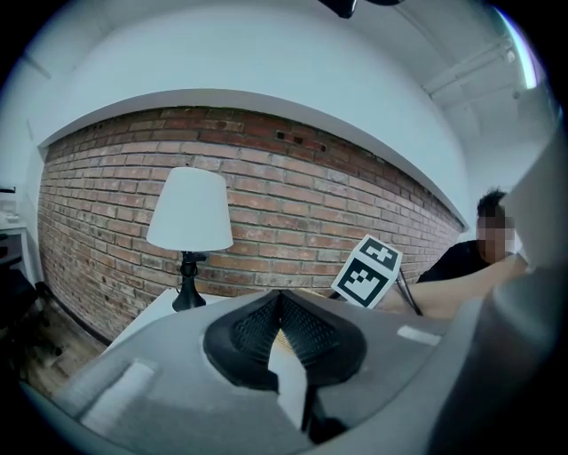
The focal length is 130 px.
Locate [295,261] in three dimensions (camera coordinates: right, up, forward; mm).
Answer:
(50, -145, 532)

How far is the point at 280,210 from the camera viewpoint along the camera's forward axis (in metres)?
0.509

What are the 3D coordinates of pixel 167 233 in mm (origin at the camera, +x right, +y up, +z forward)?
(-222, -14, 211)

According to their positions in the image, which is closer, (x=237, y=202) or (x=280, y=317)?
(x=280, y=317)

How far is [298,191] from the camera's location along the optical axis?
52.1cm

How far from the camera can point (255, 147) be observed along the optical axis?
1.558 ft

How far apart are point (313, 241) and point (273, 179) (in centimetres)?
29.7

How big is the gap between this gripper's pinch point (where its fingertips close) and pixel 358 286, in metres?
0.103

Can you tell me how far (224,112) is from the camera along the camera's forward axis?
43.5 centimetres

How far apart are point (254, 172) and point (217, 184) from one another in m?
0.227

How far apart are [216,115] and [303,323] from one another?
0.696m

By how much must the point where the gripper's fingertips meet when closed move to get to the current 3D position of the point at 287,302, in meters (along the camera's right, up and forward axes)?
(-0.005, -0.006, -0.015)

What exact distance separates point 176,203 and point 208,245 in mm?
107

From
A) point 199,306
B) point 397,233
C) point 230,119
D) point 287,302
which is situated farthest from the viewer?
point 397,233

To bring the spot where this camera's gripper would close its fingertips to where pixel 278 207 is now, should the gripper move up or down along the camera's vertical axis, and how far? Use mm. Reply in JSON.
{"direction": "up", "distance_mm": 124}

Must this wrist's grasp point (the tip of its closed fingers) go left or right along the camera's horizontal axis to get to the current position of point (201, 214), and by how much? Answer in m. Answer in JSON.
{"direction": "left", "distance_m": 0.172}

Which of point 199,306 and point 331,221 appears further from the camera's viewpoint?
point 331,221

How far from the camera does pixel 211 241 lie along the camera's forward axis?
0.840 ft

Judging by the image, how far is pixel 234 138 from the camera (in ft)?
1.494

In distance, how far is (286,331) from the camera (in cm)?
9.4

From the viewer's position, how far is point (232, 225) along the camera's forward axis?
0.473m

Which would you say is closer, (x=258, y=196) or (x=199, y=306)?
(x=199, y=306)

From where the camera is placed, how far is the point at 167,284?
42.3cm

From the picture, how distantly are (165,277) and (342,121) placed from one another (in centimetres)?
92.1

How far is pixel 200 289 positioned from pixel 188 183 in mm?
424

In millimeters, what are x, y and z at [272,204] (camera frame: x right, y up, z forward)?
(-37, 81, 502)

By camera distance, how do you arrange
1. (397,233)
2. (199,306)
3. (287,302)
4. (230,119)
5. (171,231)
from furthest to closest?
(397,233) → (230,119) → (199,306) → (171,231) → (287,302)
